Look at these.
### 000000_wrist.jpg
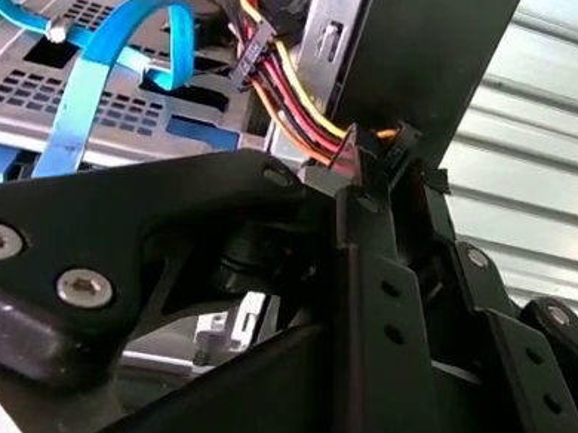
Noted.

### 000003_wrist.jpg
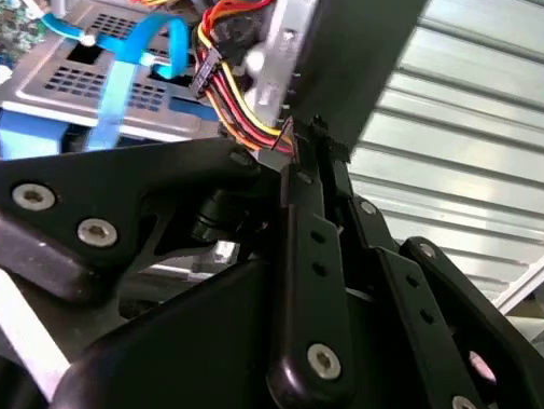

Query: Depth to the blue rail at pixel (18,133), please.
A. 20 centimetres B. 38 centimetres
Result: A
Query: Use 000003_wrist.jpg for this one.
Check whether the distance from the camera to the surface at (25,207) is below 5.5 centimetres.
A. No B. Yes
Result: A
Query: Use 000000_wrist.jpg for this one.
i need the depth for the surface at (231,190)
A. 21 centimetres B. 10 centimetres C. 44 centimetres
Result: B
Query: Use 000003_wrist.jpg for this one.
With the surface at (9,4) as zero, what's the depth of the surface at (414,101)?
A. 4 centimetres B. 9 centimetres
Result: B
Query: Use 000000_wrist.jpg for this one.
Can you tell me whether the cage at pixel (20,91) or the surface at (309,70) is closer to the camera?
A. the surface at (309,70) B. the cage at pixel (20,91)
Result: A
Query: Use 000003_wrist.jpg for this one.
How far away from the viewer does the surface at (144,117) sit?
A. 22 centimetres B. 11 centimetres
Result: A
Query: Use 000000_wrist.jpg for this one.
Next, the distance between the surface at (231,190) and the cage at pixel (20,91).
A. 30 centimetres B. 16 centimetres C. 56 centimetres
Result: B
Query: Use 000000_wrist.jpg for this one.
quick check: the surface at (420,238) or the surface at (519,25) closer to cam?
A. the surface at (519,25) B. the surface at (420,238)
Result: B
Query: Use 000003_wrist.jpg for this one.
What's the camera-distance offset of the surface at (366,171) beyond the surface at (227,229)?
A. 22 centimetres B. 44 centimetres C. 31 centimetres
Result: C
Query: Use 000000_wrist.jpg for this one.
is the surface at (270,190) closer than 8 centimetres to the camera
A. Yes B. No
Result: B
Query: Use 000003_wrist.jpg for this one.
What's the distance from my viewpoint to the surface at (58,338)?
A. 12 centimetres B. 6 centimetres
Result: B
